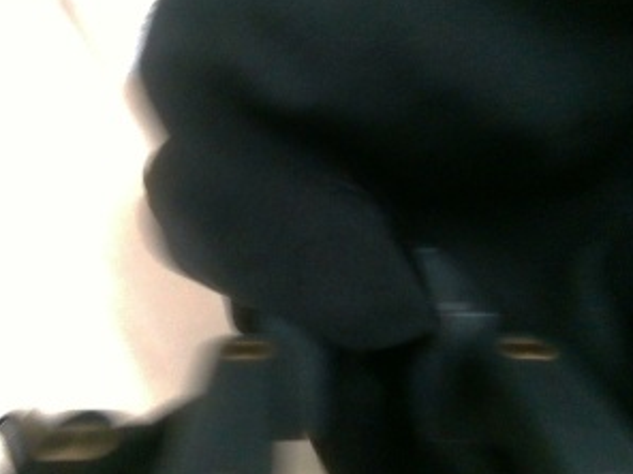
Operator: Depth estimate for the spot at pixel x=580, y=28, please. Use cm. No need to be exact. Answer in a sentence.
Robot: The spot at pixel x=580, y=28 is at a depth of 11 cm.
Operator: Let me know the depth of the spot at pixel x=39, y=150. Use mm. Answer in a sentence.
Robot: The depth of the spot at pixel x=39, y=150 is 146 mm.
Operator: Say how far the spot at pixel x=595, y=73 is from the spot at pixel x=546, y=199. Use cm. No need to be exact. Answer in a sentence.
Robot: distance from the spot at pixel x=595, y=73 to the spot at pixel x=546, y=199 is roughly 3 cm
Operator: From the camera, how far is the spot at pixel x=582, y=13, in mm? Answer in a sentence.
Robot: The depth of the spot at pixel x=582, y=13 is 110 mm.
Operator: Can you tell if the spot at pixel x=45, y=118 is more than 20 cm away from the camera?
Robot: Nope
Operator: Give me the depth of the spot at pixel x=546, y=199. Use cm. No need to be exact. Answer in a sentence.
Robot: The spot at pixel x=546, y=199 appears at a camera distance of 12 cm.
